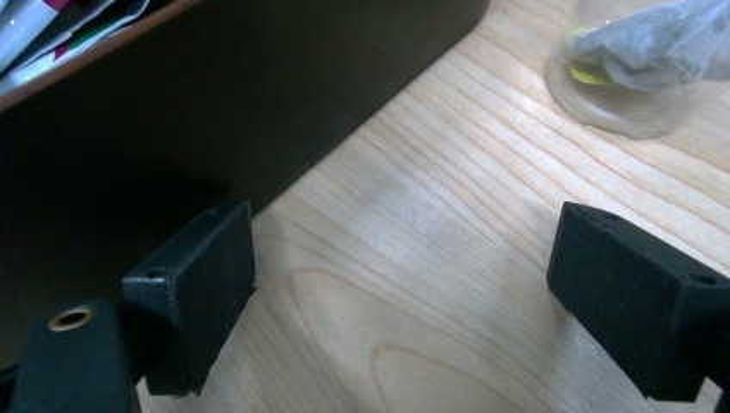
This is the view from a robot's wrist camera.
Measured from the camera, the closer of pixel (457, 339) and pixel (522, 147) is pixel (457, 339).
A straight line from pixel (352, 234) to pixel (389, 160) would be 0.028 meters long.
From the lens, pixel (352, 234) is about 0.108 meters away.
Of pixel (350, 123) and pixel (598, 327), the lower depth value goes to pixel (598, 327).
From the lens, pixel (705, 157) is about 0.118 meters away.
